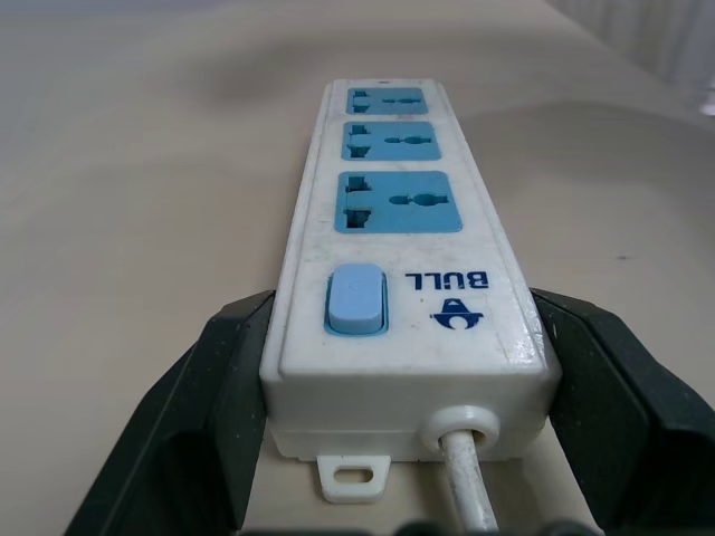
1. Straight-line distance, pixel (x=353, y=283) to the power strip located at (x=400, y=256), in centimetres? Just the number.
1.6
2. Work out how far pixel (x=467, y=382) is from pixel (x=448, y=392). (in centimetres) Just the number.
0.4
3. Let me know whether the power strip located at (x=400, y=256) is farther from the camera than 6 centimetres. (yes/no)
yes
